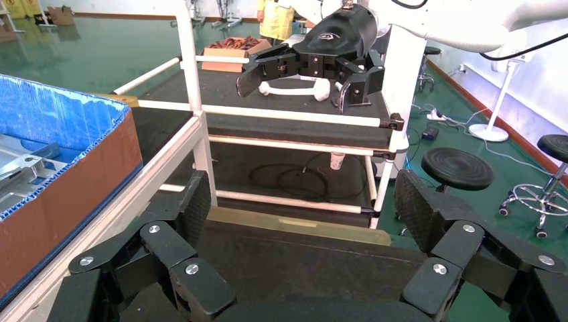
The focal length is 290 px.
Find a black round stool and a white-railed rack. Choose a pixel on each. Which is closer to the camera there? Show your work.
Black round stool: pixel (458, 168), depth ≈ 136.3 cm
White-railed rack: pixel (295, 114), depth ≈ 102.7 cm
Compare the depths: 102.7 < 136.3
Closer to the camera: white-railed rack
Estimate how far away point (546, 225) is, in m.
1.672
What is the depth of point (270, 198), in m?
1.263
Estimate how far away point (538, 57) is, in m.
2.311
